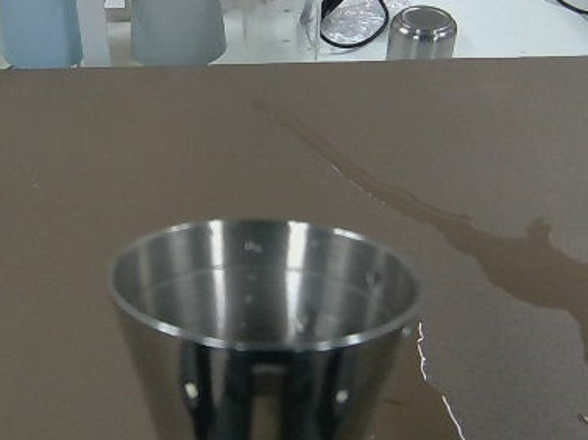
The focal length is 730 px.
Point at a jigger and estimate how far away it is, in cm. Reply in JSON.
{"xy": [286, 367], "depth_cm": 16.6}
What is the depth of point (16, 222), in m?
0.379
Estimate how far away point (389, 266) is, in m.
0.218
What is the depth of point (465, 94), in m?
0.452
